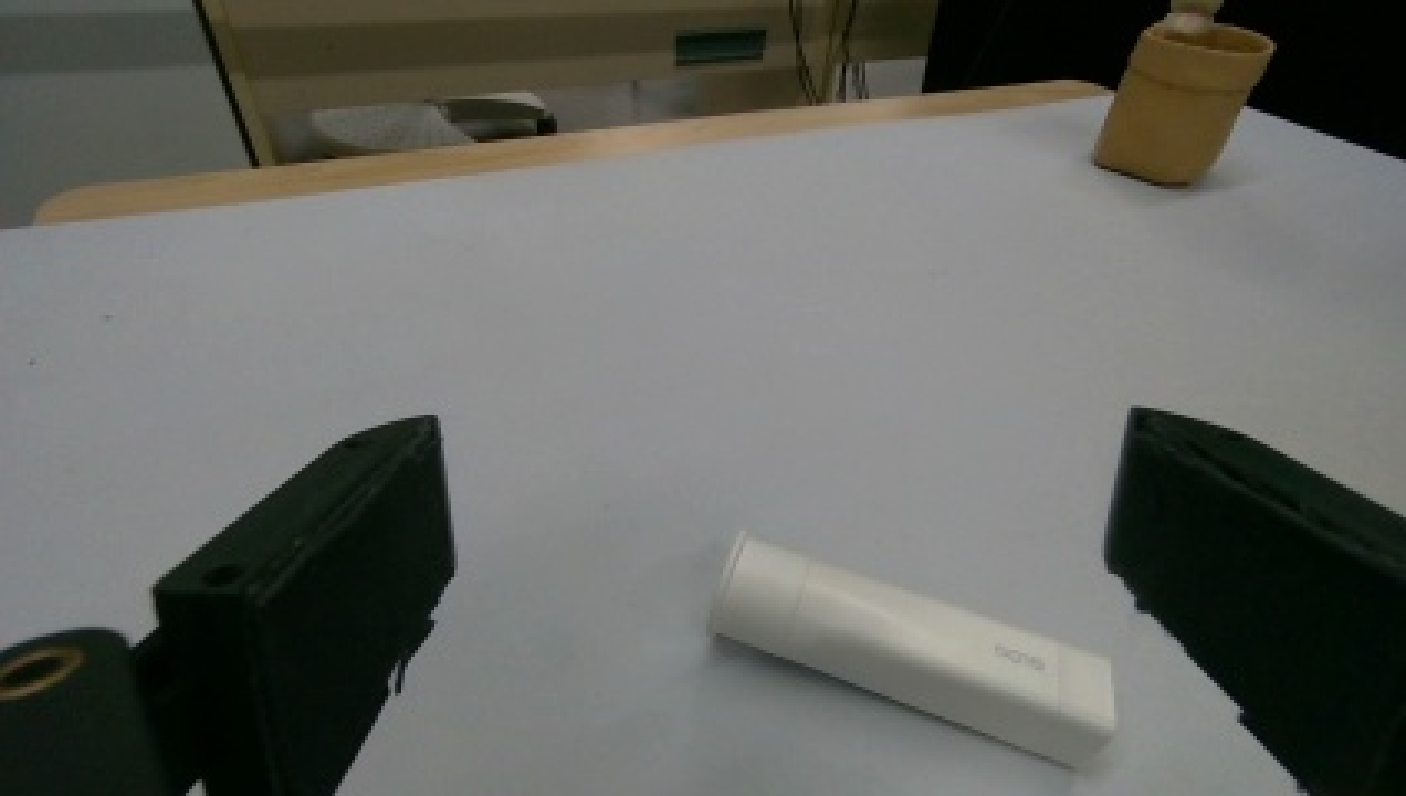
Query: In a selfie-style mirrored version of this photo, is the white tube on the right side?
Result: No
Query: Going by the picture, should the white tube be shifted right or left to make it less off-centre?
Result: Left
